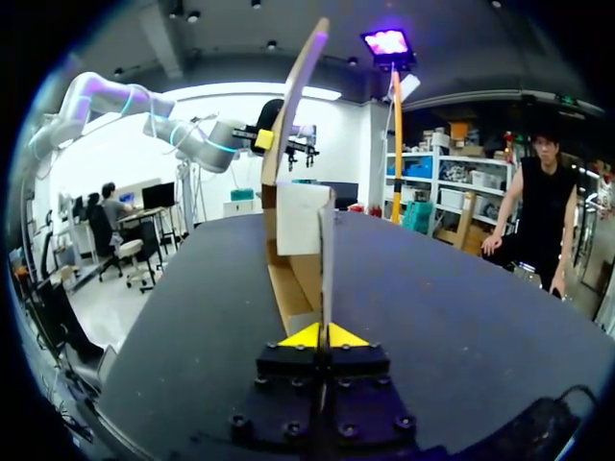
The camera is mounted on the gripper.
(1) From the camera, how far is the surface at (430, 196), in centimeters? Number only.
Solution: 261
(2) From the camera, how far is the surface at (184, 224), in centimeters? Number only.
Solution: 168
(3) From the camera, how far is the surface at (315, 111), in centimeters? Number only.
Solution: 293
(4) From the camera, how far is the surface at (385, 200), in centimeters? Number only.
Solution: 353
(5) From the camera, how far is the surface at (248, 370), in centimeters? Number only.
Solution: 14
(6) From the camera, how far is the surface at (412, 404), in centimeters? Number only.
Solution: 11
